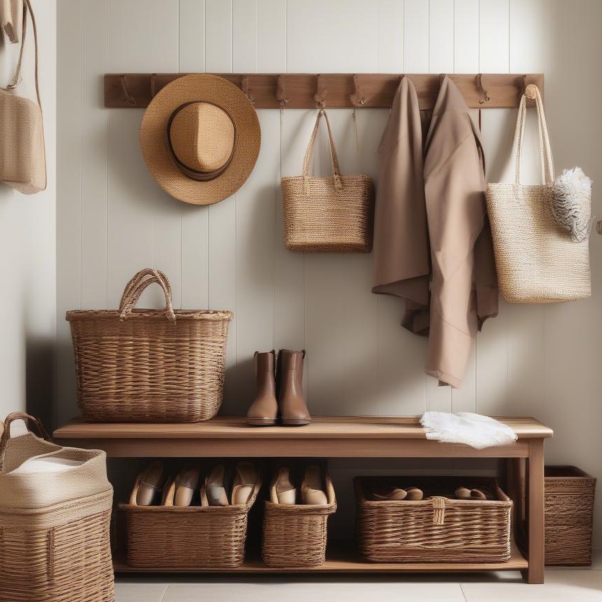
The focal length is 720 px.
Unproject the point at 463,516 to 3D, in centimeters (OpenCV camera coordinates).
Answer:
(50, 66, 219)

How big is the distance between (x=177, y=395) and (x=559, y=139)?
1.59 m

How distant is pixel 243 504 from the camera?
214 cm

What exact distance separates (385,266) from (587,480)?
3.18 feet

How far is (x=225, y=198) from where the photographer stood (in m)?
2.53

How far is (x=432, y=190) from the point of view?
237 centimetres

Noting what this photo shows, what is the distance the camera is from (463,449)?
7.16 feet

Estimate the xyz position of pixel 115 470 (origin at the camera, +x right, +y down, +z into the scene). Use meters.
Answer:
(-0.66, 0.60, 2.53)

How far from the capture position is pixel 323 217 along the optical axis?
243 cm

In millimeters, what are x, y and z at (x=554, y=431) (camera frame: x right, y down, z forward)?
(900, 463, 2544)

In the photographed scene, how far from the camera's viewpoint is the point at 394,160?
2.42 m

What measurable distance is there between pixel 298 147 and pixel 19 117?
959 mm

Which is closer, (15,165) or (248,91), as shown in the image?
(15,165)

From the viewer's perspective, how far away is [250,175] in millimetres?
2559

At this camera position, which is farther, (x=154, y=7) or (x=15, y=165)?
(x=154, y=7)

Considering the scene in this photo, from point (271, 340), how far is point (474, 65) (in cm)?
121

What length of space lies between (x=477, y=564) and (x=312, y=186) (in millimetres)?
1327

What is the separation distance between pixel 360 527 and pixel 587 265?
3.67 feet

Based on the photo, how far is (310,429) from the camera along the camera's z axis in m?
2.21

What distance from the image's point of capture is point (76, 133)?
257 centimetres
